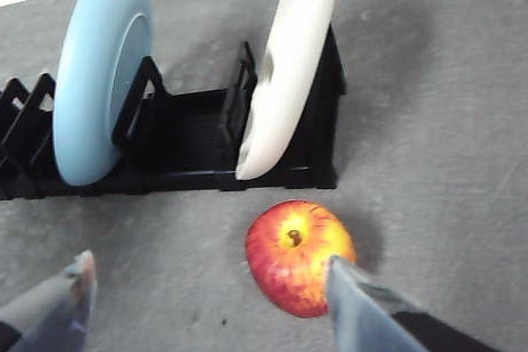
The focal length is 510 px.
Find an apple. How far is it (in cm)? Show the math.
Pixel: (299, 256)
Opposite edges: (270, 300), (324, 207)
Span in the image = √((324 − 270)² + (300 − 207)²) = 108 px
Physical span ≈ 6.9 cm
Depth = focal length × physical span ÷ span in the image = 510 × 6.9 ÷ 108 = 32.6 cm
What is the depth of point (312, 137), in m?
0.37
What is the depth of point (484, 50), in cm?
43.9
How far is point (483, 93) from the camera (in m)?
0.41
